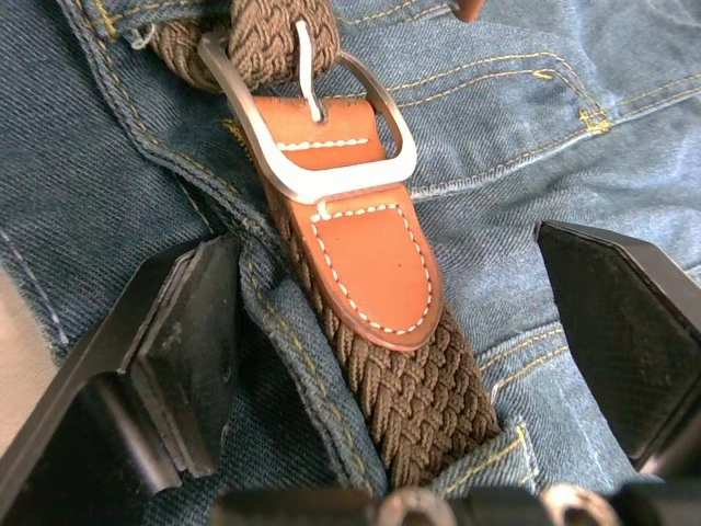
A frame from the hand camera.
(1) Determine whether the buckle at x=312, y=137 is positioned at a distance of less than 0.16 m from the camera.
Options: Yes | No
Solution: Yes
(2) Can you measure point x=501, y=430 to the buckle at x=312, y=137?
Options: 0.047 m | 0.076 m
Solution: 0.076 m
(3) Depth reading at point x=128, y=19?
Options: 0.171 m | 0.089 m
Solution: 0.089 m
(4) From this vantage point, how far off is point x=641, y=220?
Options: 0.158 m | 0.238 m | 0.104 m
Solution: 0.158 m
